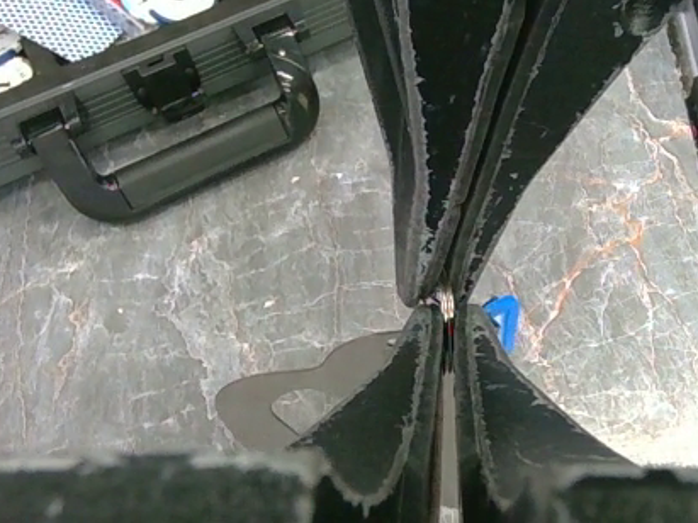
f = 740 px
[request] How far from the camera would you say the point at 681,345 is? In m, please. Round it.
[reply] 0.32m
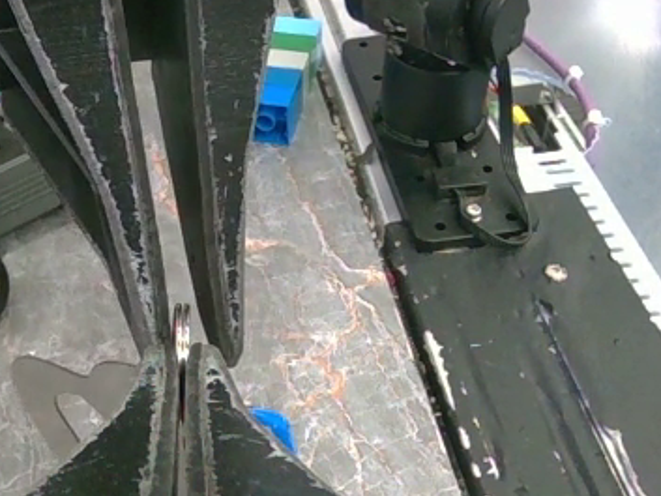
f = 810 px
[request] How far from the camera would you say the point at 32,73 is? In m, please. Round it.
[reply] 0.16m
